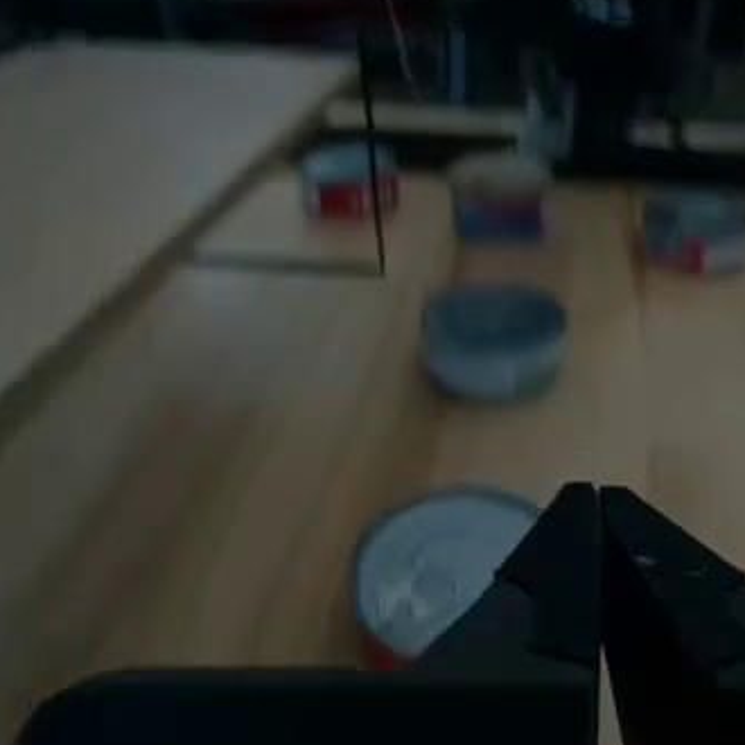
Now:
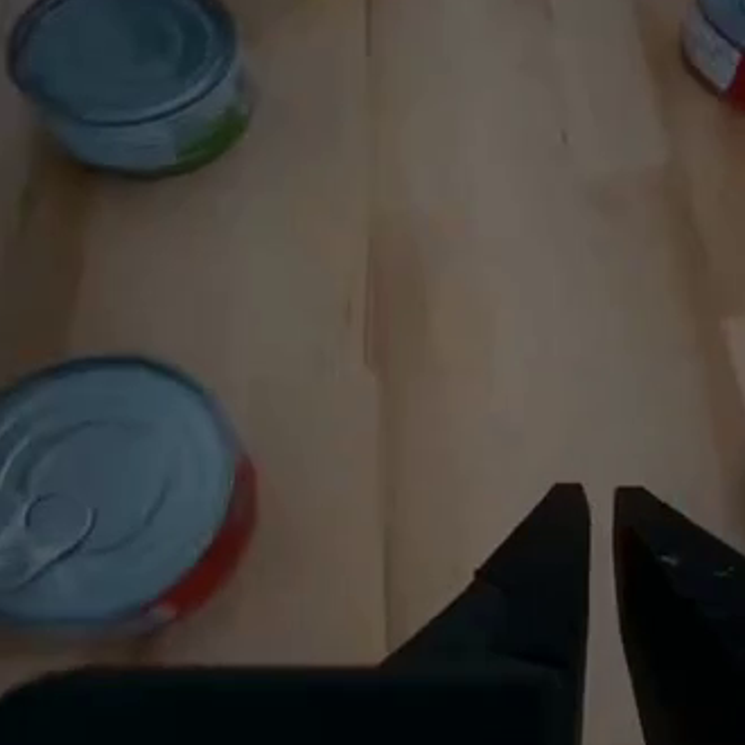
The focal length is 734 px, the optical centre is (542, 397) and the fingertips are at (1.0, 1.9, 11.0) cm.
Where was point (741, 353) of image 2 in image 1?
out of view
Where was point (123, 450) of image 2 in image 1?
[479, 552]
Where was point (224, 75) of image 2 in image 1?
[557, 340]
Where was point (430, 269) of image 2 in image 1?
[695, 482]
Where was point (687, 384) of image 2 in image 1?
out of view
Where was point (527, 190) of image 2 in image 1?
out of view
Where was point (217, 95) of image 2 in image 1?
[550, 351]
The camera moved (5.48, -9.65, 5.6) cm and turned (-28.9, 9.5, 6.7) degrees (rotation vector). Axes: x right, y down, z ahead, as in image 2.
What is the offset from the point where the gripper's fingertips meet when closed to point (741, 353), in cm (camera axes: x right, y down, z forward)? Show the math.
Same point in image 1: out of view, so can't triangulate
Depth by eye: about 29.2 cm
Right of the camera = (x - centre x) * depth / focal length = (741 - 542) * 29.2 / 734 = 7.9 cm
Down from the camera = (y - centre y) * depth / focal length = (353 - 397) * 29.2 / 734 = -1.8 cm
From the fingertips = (right, down, depth) - fingertips = (7.9, -1.8, 29.2) - (1.0, 1.9, 11.0) = (6.9, -3.7, 18.2) cm
Between the fingers? no
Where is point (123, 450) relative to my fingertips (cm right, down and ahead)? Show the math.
Same point in image 1: (479, 552)
Lens distortion: small
With the camera's turn undone = (479, 552) rotated by (28.9, -9.5, -6.7) degrees = (345, 186)
Shift in y = 186 - 450 = -264 px
Pixels from centre = 186 - 397 = -211 px
Depth = (focal length * move down - pixels from centre * move ahead) / shift = (734 * (-9.65) - (-211) * 5.6) / (-264) = (-7083.1 - (-1181.6)) / (-264) = -5901.5 / (-264) = 22.4 cm
Right of the camera: about -13.0 cm
Down from the camera: about 1.6 cm
From the fingertips = (right, down, depth) - fingertips = (-13.0, 1.6, 22.4) - (1.0, 1.9, 11.0) = (-14.0, -0.3, 11.4) cm
Between the fingers? no
